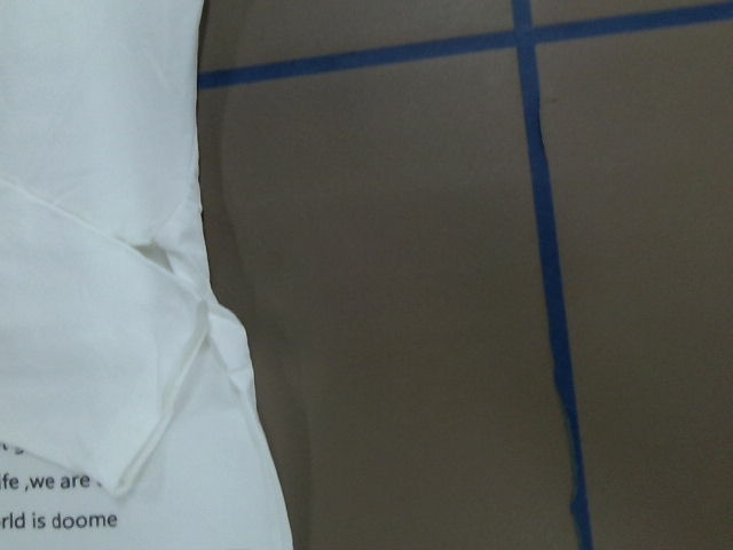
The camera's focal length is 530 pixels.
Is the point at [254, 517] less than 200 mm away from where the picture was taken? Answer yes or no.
No.
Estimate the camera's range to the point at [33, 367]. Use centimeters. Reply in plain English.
The range from the camera to the point at [33, 367] is 30.5 cm.
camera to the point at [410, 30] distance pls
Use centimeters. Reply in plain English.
The point at [410, 30] appears at a camera distance of 29.8 cm.
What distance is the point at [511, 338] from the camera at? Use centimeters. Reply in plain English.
The camera sees the point at [511, 338] at a depth of 28.5 cm.
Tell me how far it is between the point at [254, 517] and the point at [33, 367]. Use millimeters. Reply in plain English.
The real-world distance between the point at [254, 517] and the point at [33, 367] is approximately 154 mm.
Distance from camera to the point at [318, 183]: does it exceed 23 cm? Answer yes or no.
Yes.
